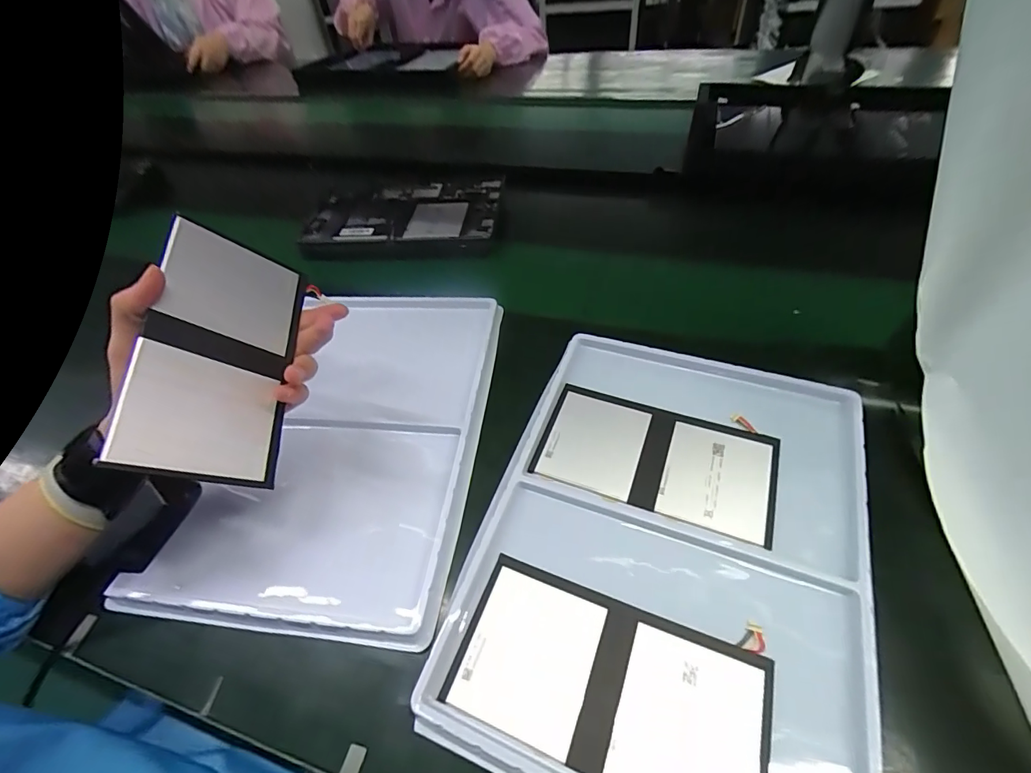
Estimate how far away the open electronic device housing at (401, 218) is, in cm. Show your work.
Endpoints: (305, 223), (500, 216)
Physical size: about 26.2 cm
Size in the image = sqrt((500 - 305)^2 + (223 - 216)^2) = 195 px
Focal length: about 460 px
Distance from the camera = focal length * physical size / size in the image = 460 * 26.2 / 195 = 61.8 cm
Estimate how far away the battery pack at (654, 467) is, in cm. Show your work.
Endpoints: (549, 422), (776, 495)
Physical size: about 18.5 cm
Size in the image = sqrt((776 - 549)^2 + (495 - 422)^2) = 238 px
Distance from the camera = focal length * physical size / size in the image = 460 * 18.5 / 238 = 35.8 cm
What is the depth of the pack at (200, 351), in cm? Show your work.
Endpoints: (195, 222), (152, 474)
Physical size: about 17.1 cm
Size in the image = sqrt((195 - 152)^2 + (474 - 222)^2) = 256 px
Distance from the camera = focal length * physical size / size in the image = 460 * 17.1 / 256 = 30.7 cm
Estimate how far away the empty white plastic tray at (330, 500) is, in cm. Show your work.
Endpoints: (106, 608), (500, 308)
Physical size: about 43.2 cm
Size in the image = sqrt((500 - 106)^2 + (608 - 308)^2) = 495 px
Distance from the camera = focal length * physical size / size in the image = 460 * 43.2 / 495 = 40.1 cm
